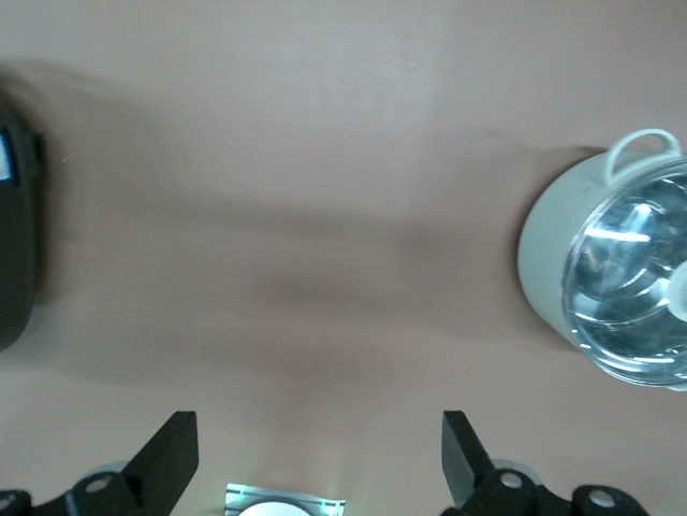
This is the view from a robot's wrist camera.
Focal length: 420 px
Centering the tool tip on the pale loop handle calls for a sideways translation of 0.33m right.
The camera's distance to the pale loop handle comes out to 0.40m.
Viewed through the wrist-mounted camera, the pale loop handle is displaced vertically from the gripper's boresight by 0.15m up.
